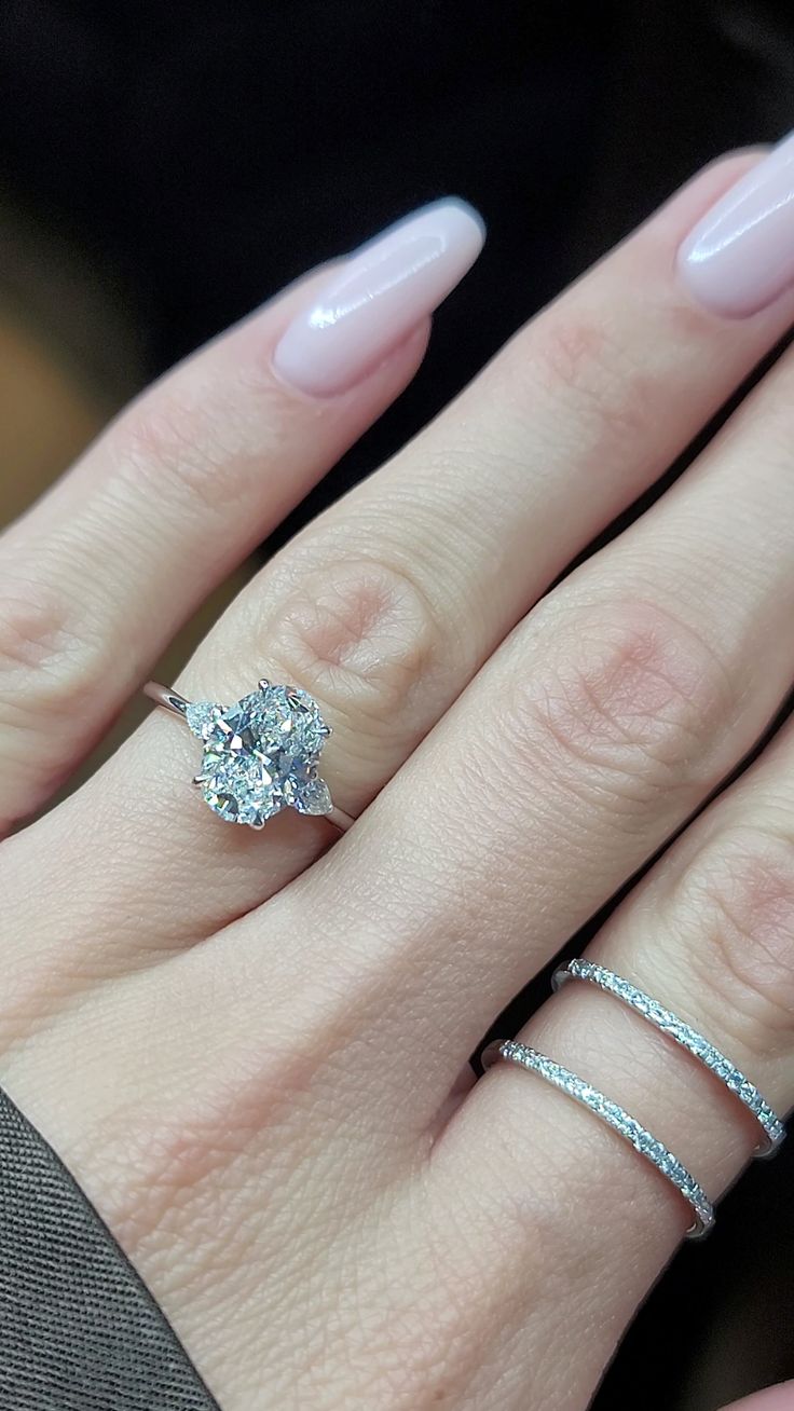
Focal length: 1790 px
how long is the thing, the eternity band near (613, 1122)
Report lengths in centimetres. 1.8 centimetres
